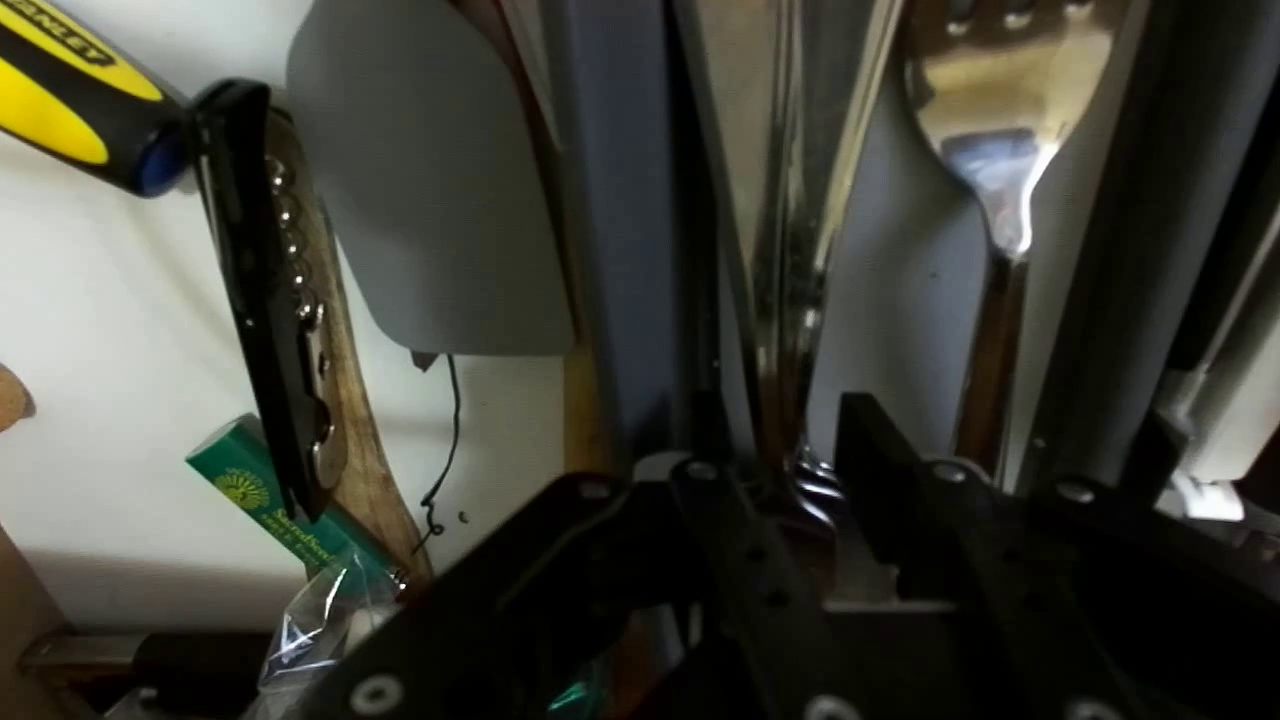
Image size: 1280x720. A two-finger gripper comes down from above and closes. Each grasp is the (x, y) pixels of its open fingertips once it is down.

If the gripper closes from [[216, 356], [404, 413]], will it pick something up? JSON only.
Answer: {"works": true}

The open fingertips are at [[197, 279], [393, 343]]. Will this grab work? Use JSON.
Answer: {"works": true}

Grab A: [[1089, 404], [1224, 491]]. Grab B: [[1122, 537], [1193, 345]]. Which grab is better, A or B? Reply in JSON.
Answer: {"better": "B", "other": "slips"}

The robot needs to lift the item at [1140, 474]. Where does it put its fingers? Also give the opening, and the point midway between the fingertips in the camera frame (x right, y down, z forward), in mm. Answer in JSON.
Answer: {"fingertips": [[1109, 542], [1206, 336]], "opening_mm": 63, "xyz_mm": [124, 21, 179]}

